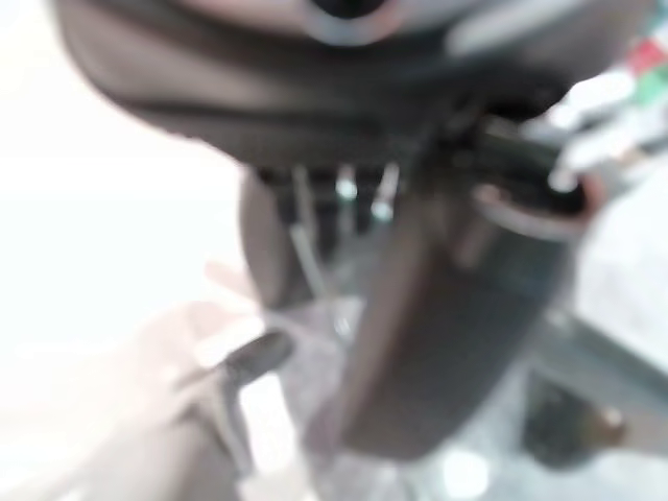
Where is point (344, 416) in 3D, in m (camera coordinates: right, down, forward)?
(-0.001, 0.050, 0.103)

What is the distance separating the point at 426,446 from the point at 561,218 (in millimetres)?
77

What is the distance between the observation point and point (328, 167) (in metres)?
0.07

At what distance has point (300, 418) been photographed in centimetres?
53.3

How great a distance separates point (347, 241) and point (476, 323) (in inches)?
5.66

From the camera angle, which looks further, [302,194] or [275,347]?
[275,347]

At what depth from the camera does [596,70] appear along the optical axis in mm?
56

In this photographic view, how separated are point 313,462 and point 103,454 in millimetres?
427

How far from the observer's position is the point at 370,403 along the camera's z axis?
9.1 cm

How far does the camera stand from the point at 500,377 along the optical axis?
71mm

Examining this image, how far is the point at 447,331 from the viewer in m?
0.07

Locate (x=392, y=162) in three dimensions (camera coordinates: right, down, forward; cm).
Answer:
(0.9, -2.1, 6.7)

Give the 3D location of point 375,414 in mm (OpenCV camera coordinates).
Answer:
(8, 45, 93)

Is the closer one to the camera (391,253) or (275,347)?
(391,253)

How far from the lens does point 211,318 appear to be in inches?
20.76

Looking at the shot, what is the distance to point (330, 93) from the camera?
4.8 cm

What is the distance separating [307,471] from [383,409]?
1.683ft

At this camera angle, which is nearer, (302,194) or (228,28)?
(228,28)

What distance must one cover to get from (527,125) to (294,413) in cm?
56.2

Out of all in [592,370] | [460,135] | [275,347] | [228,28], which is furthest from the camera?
[275,347]

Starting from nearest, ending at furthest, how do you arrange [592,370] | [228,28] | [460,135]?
[228,28]
[460,135]
[592,370]

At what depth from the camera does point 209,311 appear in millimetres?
529

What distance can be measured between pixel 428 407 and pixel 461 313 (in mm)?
34
